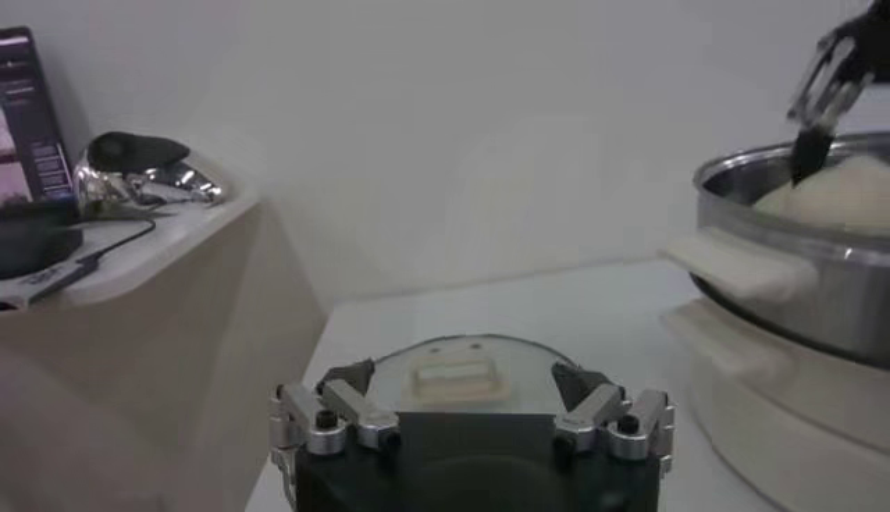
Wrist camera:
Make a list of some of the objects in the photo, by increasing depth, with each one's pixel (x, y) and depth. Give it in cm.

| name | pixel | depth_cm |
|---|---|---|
| electric steamer pot | [821, 288] | 24.9 |
| black computer mouse | [113, 152] | 58.8 |
| silver chrome device | [181, 182] | 60.0 |
| laptop screen | [34, 166] | 63.2 |

